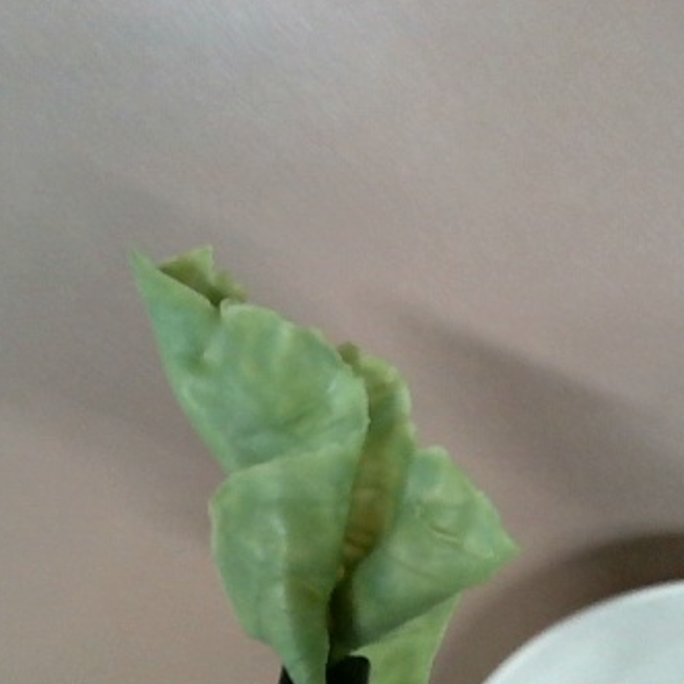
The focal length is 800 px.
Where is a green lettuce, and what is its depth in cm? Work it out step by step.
Location: (353, 530)
Opposite edges: (149, 260), (432, 656)
Span in the image = sqrt((432 - 149)^2 + (656 - 260)^2) = 487 px
True span ≈ 9.9 cm
Distance = focal length * true span / span in the image = 800 * 9.9 / 487 = 16.3 cm
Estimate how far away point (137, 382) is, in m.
0.286
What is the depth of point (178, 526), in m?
0.299
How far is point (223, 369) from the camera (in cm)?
15.5
